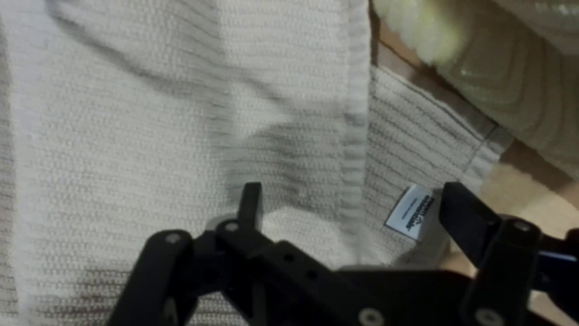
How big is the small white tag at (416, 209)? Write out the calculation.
Actual size ≈ 2.6 cm
Endpoints: (402, 233), (429, 191)
Size in pixels = √((429 - 402)² + (233 - 191)²) = 50 px
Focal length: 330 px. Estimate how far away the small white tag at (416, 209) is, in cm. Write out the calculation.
Distance = focal length × actual size / size in pixels = 330 × 2.6 / 50 = 17.2 cm
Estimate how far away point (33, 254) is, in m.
0.143
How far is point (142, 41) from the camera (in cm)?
14.0
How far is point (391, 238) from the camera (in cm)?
17.2
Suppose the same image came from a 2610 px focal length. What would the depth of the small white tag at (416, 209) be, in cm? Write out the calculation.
Distance = focal length × actual size / size in pixels = 2610 × 2.6 / 50 = 135.7 cm
